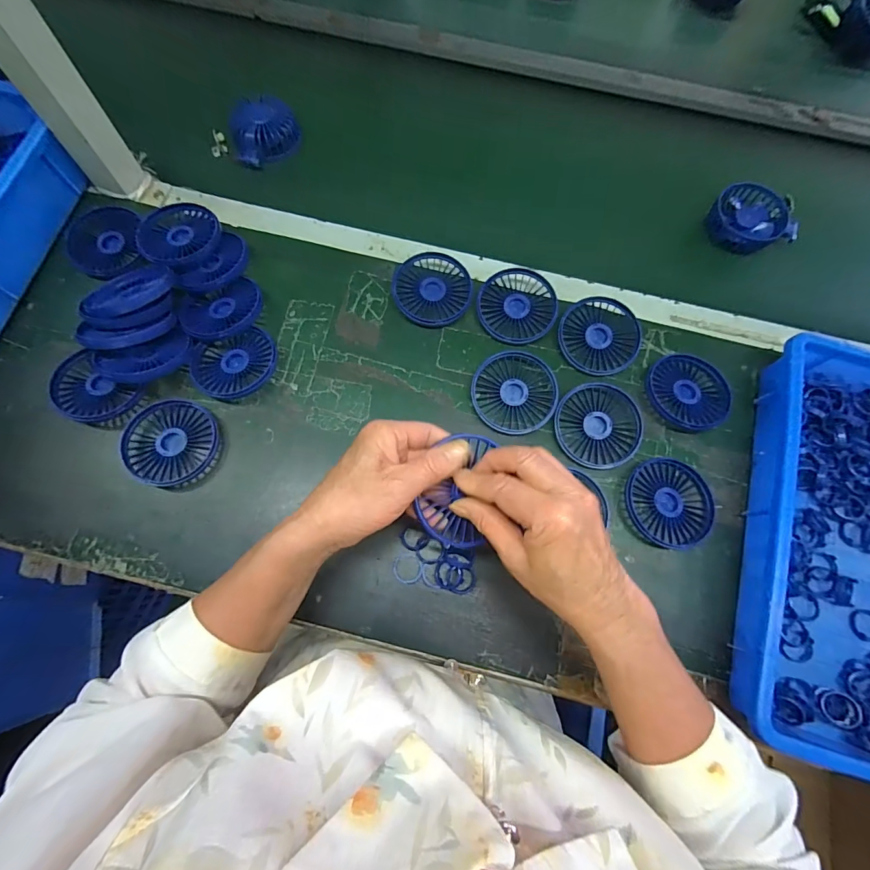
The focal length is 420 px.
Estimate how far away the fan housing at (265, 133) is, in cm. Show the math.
Endpoints: (261, 96), (261, 169)
True span ≈ 9.7 cm
Apparent span = 169 - 96 = 73 px
Distance = focal length · true span / apparent span = 420 · 9.7 / 73 = 55.8 cm
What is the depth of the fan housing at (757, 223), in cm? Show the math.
Endpoints: (704, 221), (797, 222)
True span ≈ 12.0 cm
Apparent span = √((797 - 704)² + (222 - 221)²) = 93 px
Distance = focal length · true span / apparent span = 420 · 12.0 / 93 = 54.2 cm
